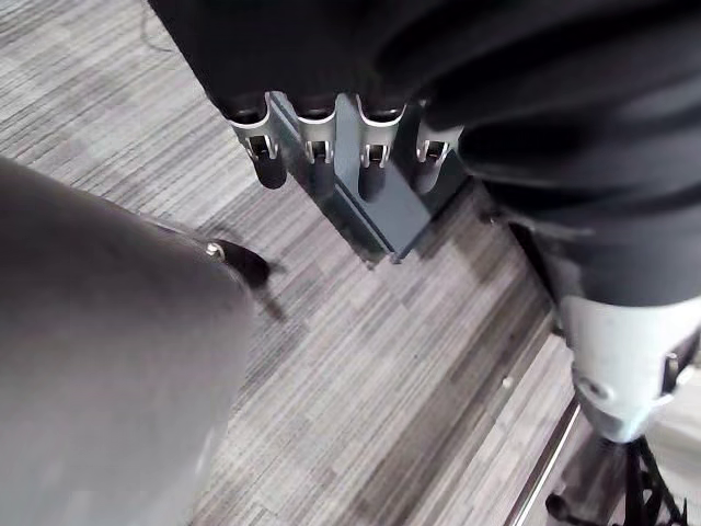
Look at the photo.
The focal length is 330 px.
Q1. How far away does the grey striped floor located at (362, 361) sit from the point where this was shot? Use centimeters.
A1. The grey striped floor located at (362, 361) sits 66.4 cm from the camera.

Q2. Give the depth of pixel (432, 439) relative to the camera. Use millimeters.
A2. Pixel (432, 439) is at a depth of 735 mm.

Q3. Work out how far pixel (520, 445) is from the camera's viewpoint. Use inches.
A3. Seen from the camera, pixel (520, 445) lies at a depth of 33.6 in.

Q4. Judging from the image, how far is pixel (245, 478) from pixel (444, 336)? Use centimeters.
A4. Measured point to point, pixel (245, 478) and pixel (444, 336) are 47.3 cm apart.

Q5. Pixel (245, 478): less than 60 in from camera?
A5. yep

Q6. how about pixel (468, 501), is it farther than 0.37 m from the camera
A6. yep

